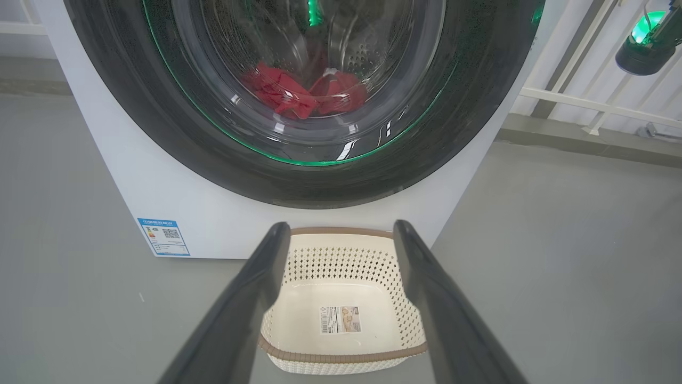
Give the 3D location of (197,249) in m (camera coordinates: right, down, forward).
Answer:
(-0.293, 0.086, 0.527)

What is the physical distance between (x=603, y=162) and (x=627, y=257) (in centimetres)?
84.9

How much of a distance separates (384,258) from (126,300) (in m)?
0.517

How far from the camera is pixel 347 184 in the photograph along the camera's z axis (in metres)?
0.386

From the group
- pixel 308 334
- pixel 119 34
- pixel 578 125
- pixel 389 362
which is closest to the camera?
pixel 119 34

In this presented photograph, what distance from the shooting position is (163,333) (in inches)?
17.94

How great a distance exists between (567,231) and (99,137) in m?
1.216

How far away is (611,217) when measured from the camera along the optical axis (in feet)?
3.091

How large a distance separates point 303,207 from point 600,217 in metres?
1.155

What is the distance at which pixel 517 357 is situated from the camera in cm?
50.0

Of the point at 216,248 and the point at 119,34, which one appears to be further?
the point at 216,248

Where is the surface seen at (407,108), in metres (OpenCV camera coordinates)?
(0.093, -0.138, 0.356)

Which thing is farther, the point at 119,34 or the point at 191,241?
the point at 191,241

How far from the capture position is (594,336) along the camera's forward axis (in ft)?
1.852

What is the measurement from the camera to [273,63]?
404mm

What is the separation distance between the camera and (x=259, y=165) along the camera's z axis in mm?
365

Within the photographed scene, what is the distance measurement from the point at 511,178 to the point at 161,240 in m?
1.208

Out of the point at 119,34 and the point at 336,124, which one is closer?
the point at 119,34

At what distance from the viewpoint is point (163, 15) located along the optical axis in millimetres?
267

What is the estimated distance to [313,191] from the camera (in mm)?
393

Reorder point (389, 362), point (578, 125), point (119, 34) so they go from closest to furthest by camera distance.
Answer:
point (119, 34) < point (389, 362) < point (578, 125)

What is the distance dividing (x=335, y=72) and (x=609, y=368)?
0.813m

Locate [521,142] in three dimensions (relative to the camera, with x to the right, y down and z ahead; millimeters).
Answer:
(941, -340, 1321)
